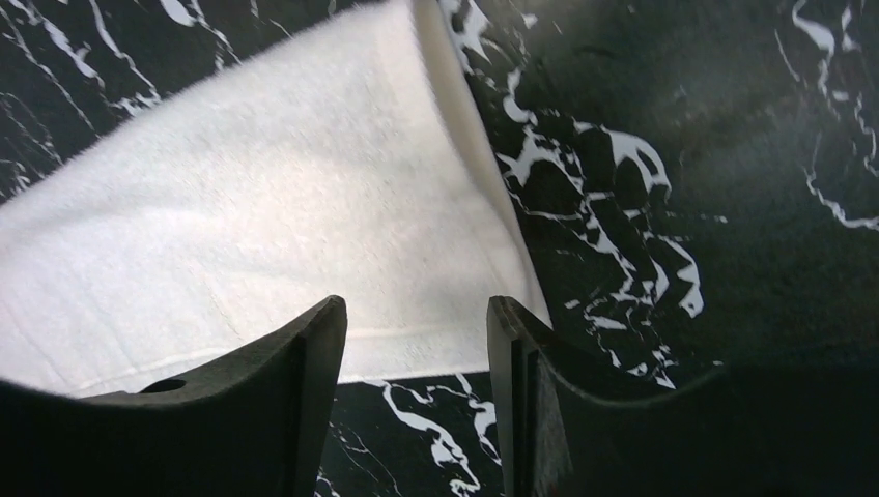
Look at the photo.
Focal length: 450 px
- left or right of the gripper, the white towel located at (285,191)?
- That's left.
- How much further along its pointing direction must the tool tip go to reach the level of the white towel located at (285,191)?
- Roughly 7.5 centimetres.
